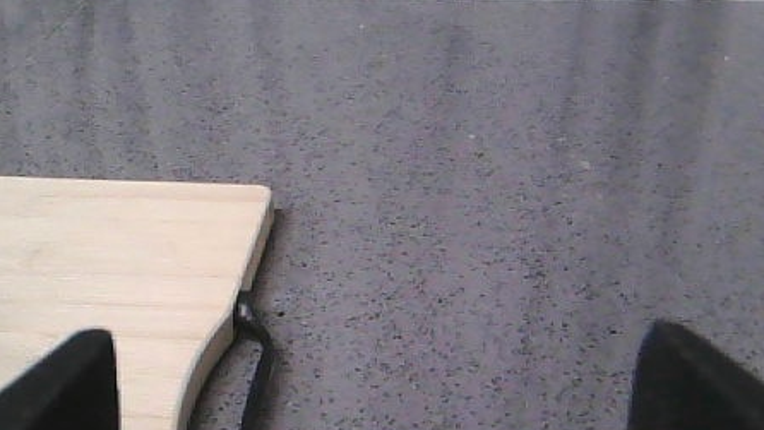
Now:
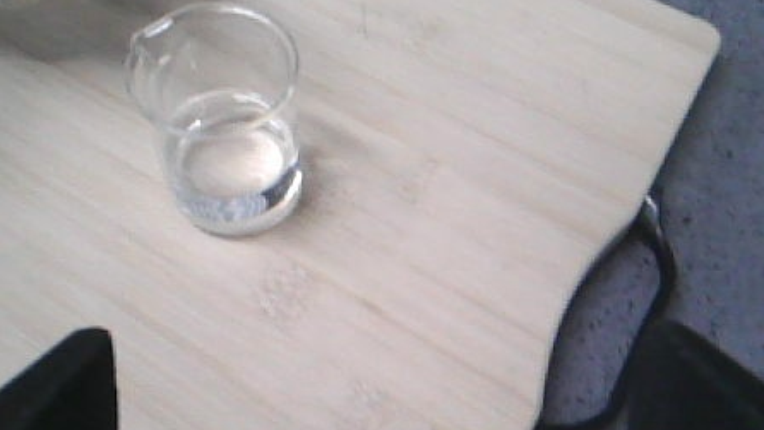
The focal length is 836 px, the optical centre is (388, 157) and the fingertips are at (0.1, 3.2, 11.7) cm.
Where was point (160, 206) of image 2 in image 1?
out of view
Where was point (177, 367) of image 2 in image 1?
out of view
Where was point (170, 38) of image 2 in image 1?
out of view
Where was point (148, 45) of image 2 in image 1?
out of view
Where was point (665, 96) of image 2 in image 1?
[235, 235]
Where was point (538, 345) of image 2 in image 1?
[165, 422]
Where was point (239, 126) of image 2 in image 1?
out of view
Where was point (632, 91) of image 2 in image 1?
[209, 240]
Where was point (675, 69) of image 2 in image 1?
[240, 217]
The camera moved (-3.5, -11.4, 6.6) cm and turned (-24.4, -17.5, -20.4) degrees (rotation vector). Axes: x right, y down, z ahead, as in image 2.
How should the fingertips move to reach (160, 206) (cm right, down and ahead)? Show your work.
Match in image 1: out of view, so can't triangulate
Estimated depth ≈ 28.2 cm
Right of the camera = (x - centre x) · depth / focal length = (160 - 388) · 28.2 / 836 = -7.7 cm
Down from the camera = (y - centre y) · depth / focal length = (206 - 157) · 28.2 / 836 = 1.7 cm
Offset = (right, down, depth) - fingertips = (-7.7, 1.7, 28.2) - (0.1, 3.2, 11.7) = (-7.8, -1.5, 16.5) cm
Between the fingers? no
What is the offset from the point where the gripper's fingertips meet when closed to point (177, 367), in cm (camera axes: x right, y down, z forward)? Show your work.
Match in image 1: out of view, so can't triangulate
Estimated depth ≈ 25.1 cm
Right of the camera = (x - centre x) · depth / focal length = (177 - 388) · 25.1 / 836 = -6.3 cm
Down from the camera = (y - centre y) · depth / focal length = (367 - 157) · 25.1 / 836 = 6.3 cm
Offset = (right, down, depth) - fingertips = (-6.3, 6.3, 25.1) - (0.1, 3.2, 11.7) = (-6.4, 3.1, 13.4) cm
Between the fingers? no
